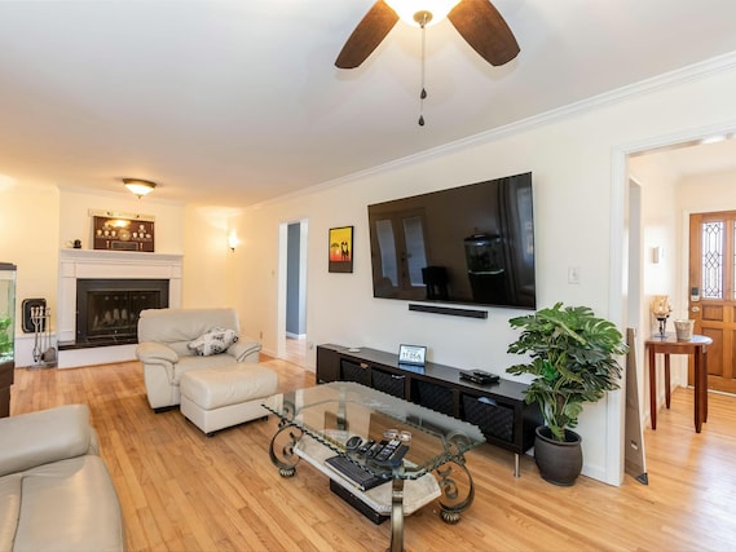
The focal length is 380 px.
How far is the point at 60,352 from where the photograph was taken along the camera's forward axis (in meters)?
5.00

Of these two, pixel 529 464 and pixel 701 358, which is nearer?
pixel 529 464

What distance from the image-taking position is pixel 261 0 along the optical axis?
63.7 inches

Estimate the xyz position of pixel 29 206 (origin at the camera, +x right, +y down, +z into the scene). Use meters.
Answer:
(-4.71, -0.97, 5.28)

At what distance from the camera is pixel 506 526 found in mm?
1970

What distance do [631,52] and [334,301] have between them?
359 cm

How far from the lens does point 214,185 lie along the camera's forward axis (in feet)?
16.2

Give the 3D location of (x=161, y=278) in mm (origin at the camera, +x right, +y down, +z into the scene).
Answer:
(-3263, 40, 5970)

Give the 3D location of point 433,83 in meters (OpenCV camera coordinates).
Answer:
(0.40, -1.17, 2.28)

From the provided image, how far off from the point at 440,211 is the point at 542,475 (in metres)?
2.08

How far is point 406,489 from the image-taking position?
211 cm

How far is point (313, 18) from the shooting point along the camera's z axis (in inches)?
67.6

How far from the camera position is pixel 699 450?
2.83 meters

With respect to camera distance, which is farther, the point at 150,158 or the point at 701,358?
the point at 150,158

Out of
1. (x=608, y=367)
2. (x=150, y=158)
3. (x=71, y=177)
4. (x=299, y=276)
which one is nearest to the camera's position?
(x=608, y=367)

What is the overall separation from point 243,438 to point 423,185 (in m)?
2.71

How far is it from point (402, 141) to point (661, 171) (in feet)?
8.48

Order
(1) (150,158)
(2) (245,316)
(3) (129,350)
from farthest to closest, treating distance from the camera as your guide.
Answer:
(2) (245,316) > (3) (129,350) > (1) (150,158)

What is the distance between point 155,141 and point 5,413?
7.63ft

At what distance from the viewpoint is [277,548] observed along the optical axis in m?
1.80

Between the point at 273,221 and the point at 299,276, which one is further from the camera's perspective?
the point at 299,276

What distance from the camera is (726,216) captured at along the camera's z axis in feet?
13.6

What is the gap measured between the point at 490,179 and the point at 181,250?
529cm
